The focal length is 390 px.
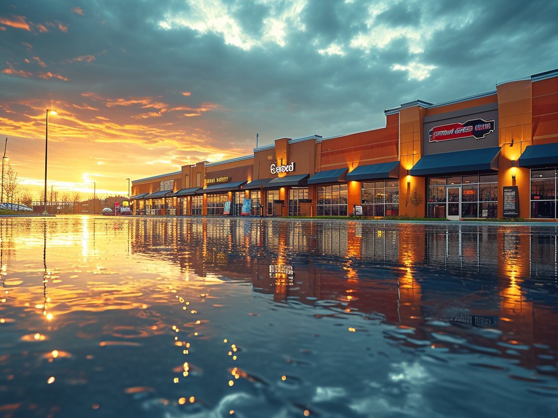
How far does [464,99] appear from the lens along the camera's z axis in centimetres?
3408

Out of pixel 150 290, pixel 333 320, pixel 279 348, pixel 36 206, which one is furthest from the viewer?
pixel 36 206

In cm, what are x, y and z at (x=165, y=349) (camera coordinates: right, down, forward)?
(-57, 71, 195)

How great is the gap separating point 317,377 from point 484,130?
36101mm

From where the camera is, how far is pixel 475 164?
101ft

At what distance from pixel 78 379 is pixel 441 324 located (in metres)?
2.09

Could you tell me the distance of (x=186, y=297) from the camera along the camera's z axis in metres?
3.15

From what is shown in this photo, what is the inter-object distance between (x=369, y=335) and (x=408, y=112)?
126ft

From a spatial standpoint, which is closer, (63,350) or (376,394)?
(376,394)

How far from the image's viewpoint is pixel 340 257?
6.35 metres

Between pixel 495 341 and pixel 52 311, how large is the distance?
9.30 feet

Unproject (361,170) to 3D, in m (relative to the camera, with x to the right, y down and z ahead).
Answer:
(8.60, -3.96, 40.28)

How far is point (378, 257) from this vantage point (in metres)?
6.38

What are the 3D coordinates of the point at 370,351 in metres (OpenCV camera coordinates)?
(0.47, 0.73, 1.98)

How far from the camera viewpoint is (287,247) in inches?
318

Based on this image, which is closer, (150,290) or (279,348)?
(279,348)

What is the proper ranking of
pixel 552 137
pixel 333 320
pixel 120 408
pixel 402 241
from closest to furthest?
pixel 120 408 → pixel 333 320 → pixel 402 241 → pixel 552 137

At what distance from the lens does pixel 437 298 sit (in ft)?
10.8

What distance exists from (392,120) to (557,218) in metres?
16.7

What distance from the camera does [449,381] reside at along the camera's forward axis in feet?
5.42

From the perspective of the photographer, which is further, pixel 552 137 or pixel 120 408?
pixel 552 137

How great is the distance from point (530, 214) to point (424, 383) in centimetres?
3418

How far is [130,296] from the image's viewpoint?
3.16m
